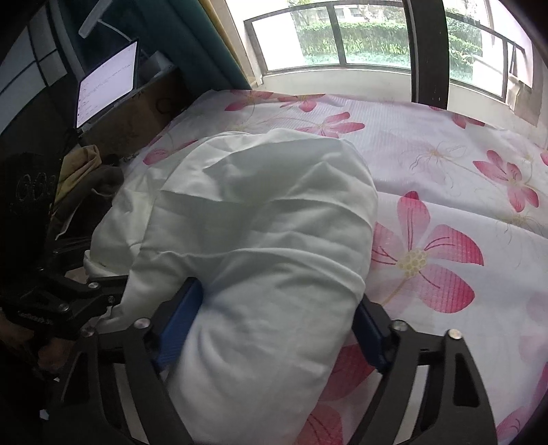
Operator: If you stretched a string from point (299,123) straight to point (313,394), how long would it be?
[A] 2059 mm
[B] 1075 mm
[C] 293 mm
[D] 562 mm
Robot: [C] 293 mm
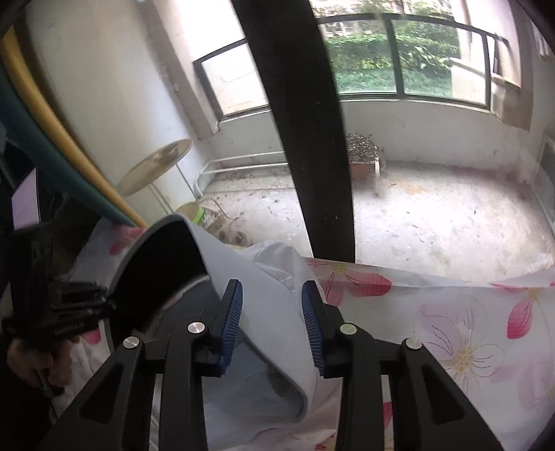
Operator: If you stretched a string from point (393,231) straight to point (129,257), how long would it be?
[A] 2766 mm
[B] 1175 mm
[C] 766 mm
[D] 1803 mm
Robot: [B] 1175 mm
